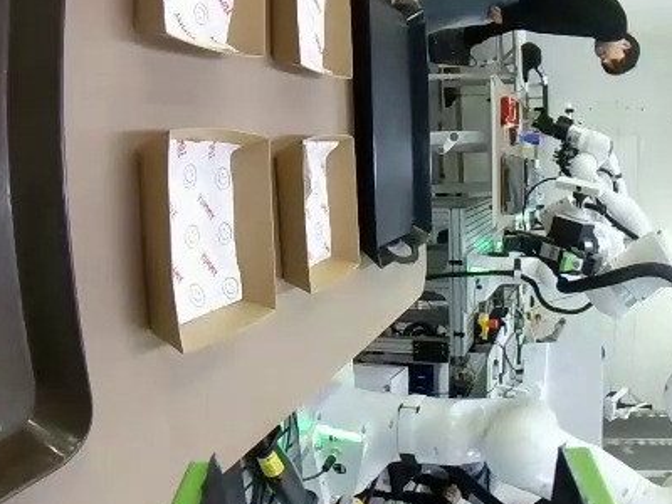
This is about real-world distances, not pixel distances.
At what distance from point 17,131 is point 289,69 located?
0.333 meters

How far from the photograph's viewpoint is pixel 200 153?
0.445m

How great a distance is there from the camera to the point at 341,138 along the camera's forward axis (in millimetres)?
658

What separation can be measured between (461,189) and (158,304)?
2324mm

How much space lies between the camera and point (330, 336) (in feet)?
2.225

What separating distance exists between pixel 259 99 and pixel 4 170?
28.2 centimetres

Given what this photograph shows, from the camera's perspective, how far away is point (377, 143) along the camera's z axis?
79.0 centimetres

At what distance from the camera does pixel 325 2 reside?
642mm

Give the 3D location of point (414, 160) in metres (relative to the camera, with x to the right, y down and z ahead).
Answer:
(0.123, -0.146, 0.954)

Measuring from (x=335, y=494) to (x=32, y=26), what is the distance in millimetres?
912

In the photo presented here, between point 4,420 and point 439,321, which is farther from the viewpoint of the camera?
point 439,321

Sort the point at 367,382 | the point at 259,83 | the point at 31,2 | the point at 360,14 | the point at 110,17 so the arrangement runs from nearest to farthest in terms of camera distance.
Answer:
1. the point at 31,2
2. the point at 110,17
3. the point at 259,83
4. the point at 360,14
5. the point at 367,382

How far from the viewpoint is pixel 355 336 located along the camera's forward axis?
74.3cm

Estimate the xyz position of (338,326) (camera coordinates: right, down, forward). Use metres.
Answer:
(0.002, 0.086, 0.698)

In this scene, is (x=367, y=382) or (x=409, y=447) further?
(x=367, y=382)

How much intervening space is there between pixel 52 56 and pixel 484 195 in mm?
2449

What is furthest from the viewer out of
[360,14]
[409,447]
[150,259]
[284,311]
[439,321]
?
[439,321]

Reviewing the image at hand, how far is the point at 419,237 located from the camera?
947mm

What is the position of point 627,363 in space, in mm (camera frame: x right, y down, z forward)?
(2014, 774, 3838)

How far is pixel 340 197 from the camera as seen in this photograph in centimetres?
69.0

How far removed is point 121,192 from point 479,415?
714 millimetres

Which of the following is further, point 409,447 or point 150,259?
point 409,447

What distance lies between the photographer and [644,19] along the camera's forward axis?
156.04 inches
